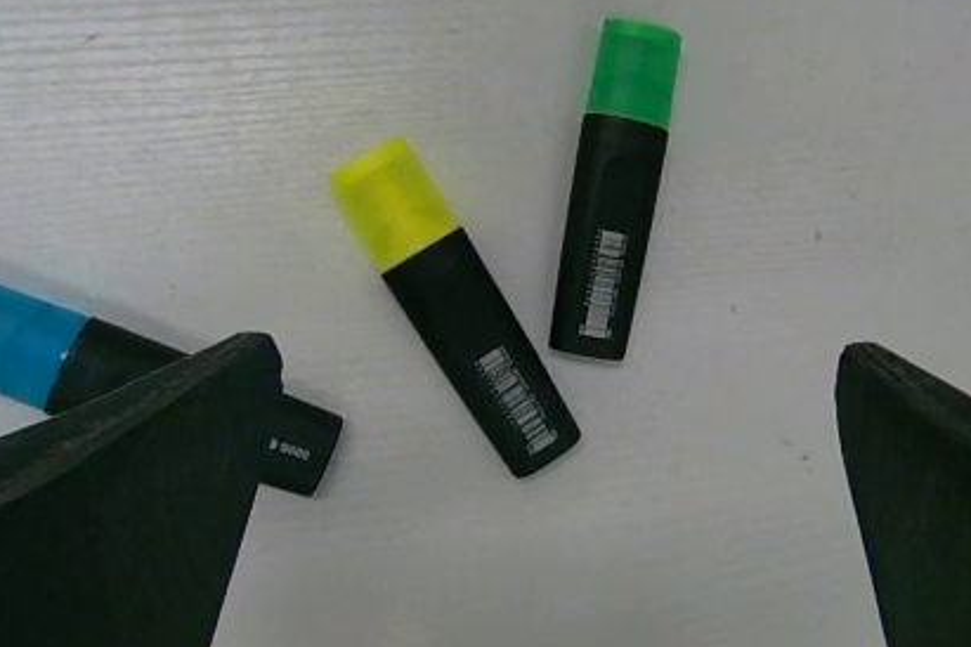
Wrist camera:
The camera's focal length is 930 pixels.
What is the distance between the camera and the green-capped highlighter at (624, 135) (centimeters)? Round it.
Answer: 28 centimeters.
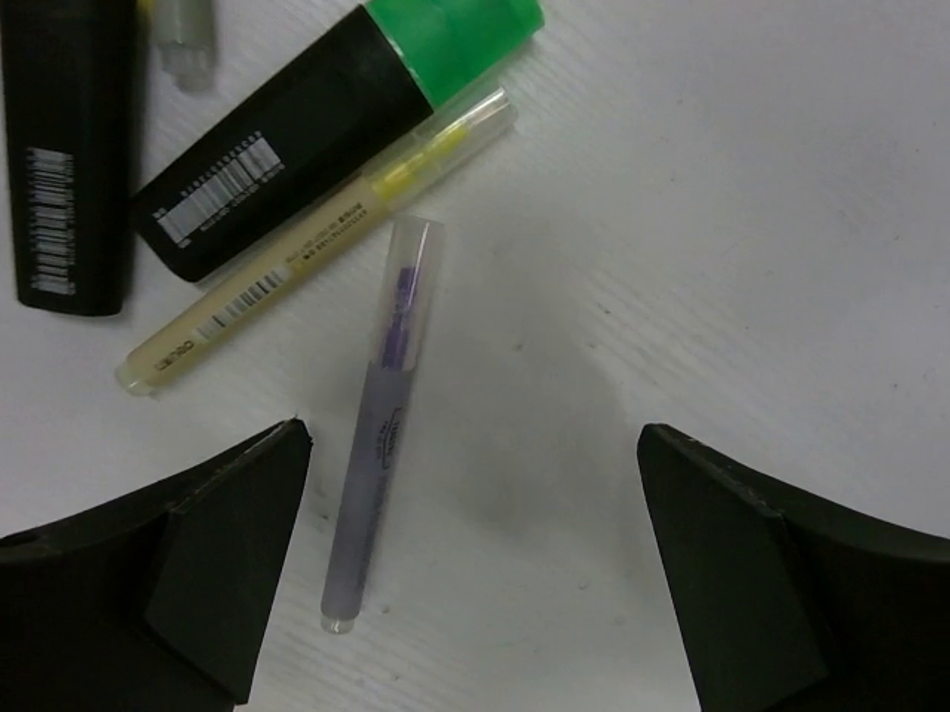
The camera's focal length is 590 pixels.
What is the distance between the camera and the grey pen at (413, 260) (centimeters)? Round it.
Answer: 15 centimeters.
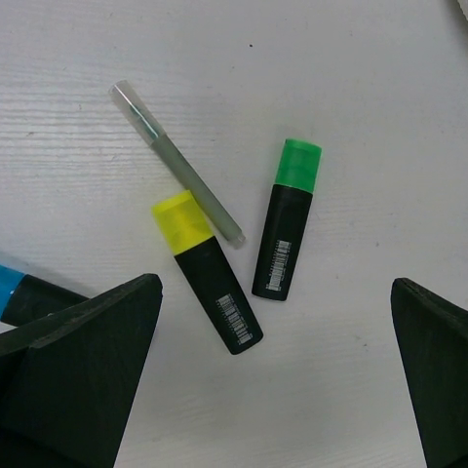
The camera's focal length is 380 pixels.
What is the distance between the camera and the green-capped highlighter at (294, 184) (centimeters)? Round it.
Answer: 24 centimeters.
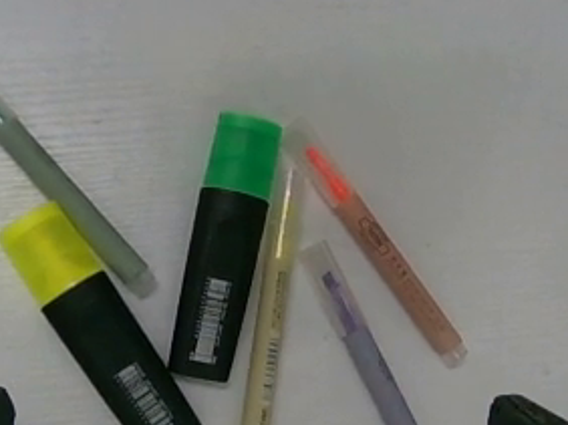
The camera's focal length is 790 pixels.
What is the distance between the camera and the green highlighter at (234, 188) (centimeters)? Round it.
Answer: 30 centimeters.
